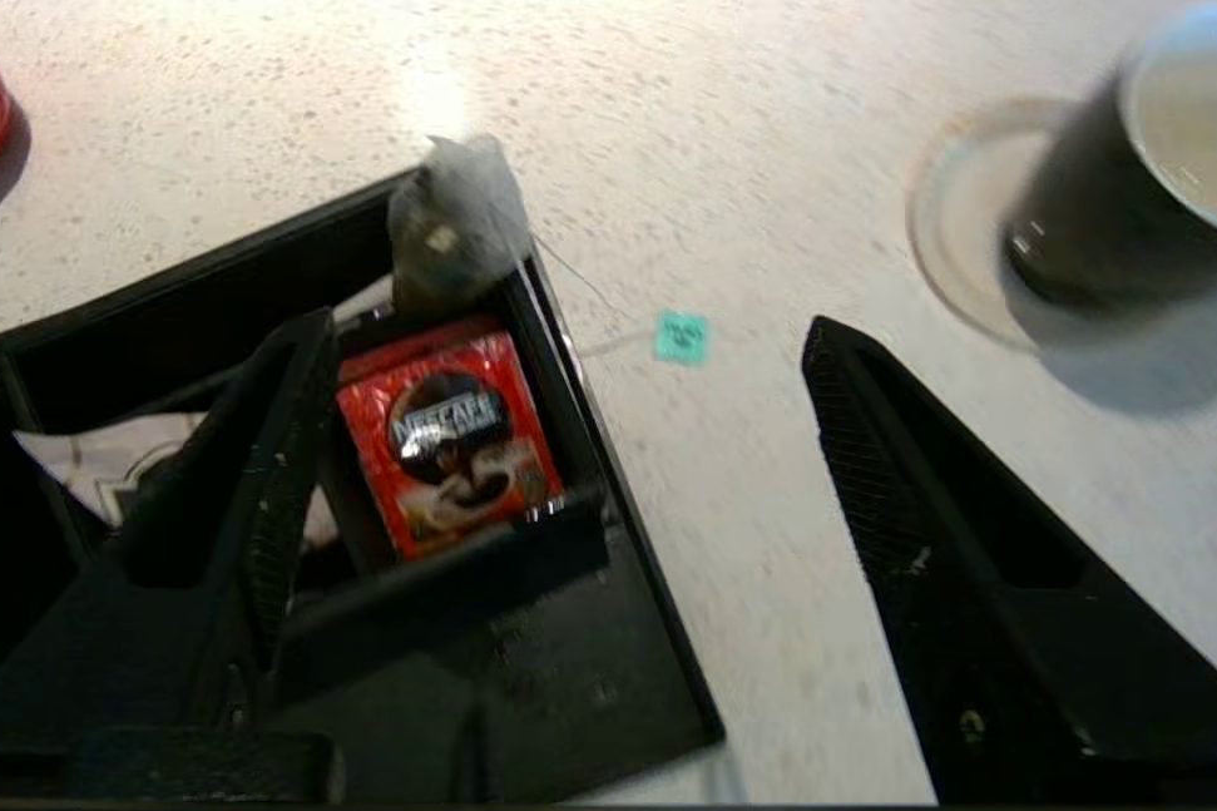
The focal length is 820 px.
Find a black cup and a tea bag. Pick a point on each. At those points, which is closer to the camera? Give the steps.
Black cup: at (1168, 158), depth ≈ 27.0 cm
Tea bag: at (454, 221), depth ≈ 24.2 cm
Comparison: 24.2 < 27.0
Answer: tea bag
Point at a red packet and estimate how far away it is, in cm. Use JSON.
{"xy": [448, 434], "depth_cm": 29.2}
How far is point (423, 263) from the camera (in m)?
0.250
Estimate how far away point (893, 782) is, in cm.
30.4
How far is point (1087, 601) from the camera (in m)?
0.081
